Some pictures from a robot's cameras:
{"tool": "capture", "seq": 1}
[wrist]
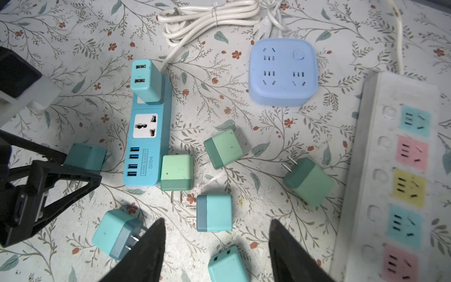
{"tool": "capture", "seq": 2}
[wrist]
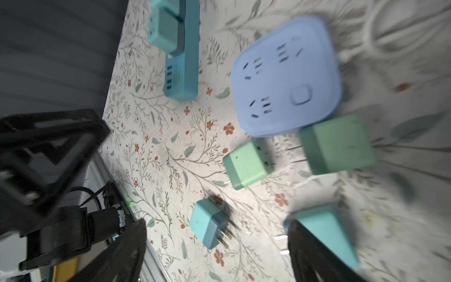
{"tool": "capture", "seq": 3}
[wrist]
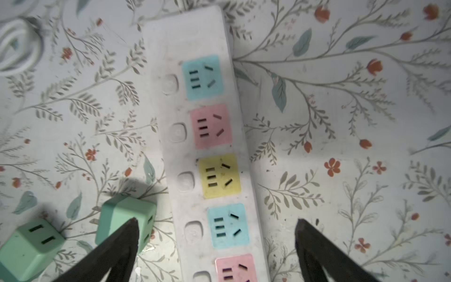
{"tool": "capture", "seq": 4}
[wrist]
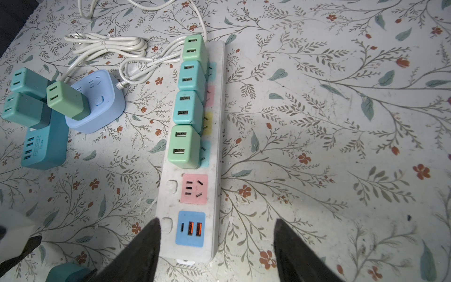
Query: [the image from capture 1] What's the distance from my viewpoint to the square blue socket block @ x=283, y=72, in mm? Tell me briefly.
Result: 235 mm.
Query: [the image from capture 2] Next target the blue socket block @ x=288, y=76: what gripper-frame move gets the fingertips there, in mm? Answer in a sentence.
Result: That's 71 mm right, 68 mm up and 99 mm forward.
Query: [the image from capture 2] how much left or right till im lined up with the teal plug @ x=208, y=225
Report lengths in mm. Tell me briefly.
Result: Probably 9 mm left.
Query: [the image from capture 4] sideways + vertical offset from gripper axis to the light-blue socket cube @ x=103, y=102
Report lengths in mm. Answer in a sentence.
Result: It needs 193 mm left and 14 mm up.
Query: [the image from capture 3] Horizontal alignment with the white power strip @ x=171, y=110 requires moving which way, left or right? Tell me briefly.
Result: Left, judging by the image.
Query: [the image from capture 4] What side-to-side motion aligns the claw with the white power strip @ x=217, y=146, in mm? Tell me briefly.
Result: 2 mm right or so.
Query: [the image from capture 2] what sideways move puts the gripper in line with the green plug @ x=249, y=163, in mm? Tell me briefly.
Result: Around 38 mm right.
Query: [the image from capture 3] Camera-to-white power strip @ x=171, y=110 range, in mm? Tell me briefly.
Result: Somewhere near 146 mm.
